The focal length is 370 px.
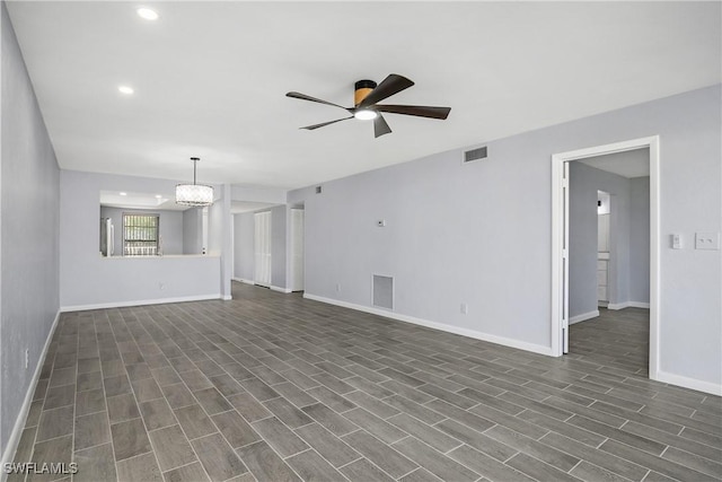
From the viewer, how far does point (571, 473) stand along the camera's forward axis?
6.44ft

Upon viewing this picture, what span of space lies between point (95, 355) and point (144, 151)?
2769 millimetres

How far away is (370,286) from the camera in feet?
21.4

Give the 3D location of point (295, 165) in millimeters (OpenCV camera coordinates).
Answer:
(-1091, -1250, 6066)

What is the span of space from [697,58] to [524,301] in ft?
8.68

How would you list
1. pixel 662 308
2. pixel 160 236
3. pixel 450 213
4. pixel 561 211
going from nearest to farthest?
pixel 662 308, pixel 561 211, pixel 450 213, pixel 160 236

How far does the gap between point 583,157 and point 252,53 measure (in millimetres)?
3359

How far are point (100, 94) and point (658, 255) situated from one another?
5.12 m

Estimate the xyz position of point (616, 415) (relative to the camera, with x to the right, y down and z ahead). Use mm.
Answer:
(1829, 1252, 2627)

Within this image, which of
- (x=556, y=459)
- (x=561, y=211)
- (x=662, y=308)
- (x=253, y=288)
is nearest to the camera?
(x=556, y=459)

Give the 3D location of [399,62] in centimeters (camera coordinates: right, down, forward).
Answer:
(28, -127, 262)

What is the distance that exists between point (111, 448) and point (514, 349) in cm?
388

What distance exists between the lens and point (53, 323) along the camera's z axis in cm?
507

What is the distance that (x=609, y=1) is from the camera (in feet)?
6.48

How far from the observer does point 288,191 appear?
8.94 m

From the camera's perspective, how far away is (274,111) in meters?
3.61

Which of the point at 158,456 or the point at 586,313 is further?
the point at 586,313

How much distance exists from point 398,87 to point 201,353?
3417 millimetres

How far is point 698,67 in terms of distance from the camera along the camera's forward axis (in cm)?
269

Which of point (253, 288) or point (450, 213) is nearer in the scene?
point (450, 213)

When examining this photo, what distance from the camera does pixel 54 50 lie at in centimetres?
248

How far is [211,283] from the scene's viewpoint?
7914mm

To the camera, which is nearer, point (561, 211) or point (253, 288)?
point (561, 211)
